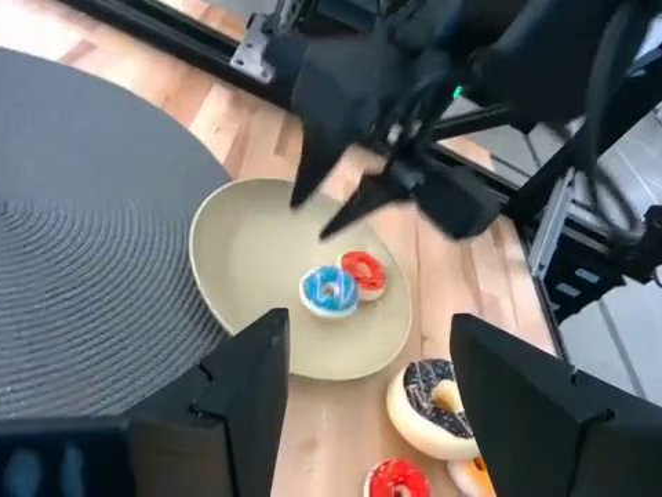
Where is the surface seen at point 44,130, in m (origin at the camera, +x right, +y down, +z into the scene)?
(-0.245, -0.101, 0.384)

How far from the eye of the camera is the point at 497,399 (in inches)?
3.23

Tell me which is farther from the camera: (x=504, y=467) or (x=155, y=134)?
(x=155, y=134)

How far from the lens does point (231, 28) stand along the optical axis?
0.668 m

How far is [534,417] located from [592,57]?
0.184m

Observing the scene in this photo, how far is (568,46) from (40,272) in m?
0.335

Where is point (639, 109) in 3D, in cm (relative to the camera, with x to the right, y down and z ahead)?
(35.5, -16.0, 50.8)

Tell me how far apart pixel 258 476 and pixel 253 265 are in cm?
29.2

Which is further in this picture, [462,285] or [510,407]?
[462,285]

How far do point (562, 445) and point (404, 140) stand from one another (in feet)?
0.710

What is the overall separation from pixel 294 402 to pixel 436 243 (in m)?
0.296

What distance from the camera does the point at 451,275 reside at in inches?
19.95

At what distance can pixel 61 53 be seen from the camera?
46.2 centimetres

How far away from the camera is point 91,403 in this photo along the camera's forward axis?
0.263 m

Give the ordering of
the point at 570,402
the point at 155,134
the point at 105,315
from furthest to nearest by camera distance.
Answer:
the point at 155,134 > the point at 105,315 > the point at 570,402

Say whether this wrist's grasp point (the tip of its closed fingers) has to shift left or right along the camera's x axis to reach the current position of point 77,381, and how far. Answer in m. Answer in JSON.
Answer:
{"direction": "left", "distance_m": 0.164}

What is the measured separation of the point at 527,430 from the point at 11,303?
311mm

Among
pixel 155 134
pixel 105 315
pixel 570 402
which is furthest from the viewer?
pixel 155 134

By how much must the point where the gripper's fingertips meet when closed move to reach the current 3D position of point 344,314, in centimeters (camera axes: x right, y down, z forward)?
(-0.1, 3.3, 25.4)

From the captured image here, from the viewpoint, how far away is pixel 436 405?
1.041ft

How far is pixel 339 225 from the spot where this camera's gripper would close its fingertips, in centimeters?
21.0

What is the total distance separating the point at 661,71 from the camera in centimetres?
47.5

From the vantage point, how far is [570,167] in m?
0.584

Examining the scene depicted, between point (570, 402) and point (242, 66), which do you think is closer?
point (570, 402)

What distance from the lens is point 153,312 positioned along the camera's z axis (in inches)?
12.43

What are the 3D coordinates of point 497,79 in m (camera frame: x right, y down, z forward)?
(0.080, -0.081, 0.214)

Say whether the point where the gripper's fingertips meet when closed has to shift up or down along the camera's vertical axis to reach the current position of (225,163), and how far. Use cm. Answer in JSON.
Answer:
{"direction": "up", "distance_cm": 10.9}
